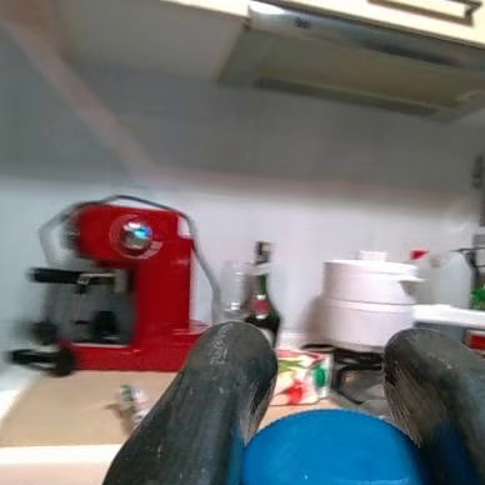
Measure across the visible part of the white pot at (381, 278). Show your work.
Real size ~ 18.6 cm
Edges: (323, 274), (420, 281)
Size in pixels = sqrt((420 - 323)**2 + (281 - 274)**2) = 97 px
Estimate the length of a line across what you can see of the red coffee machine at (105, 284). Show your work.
Real size ~ 27.7 cm
Edges: (103, 201), (109, 369)
Size in pixels = sqrt((109 - 103)**2 + (369 - 201)**2) = 168 px
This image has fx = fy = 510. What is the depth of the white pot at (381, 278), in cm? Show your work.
Distance from the camera = focal length * real size / size in pixels = 510 * 18.6 / 97 = 97.8 cm
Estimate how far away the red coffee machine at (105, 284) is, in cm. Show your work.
Distance from the camera = focal length * real size / size in pixels = 510 * 27.7 / 168 = 84.1 cm
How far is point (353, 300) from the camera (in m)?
0.950
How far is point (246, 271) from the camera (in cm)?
99.0
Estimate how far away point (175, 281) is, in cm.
87.2
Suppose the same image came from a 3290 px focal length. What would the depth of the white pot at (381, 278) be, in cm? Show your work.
Distance from the camera = focal length * real size / size in pixels = 3290 * 18.6 / 97 = 630.9 cm
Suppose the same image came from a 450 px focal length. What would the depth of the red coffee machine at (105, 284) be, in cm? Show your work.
Distance from the camera = focal length * real size / size in pixels = 450 * 27.7 / 168 = 74.2 cm
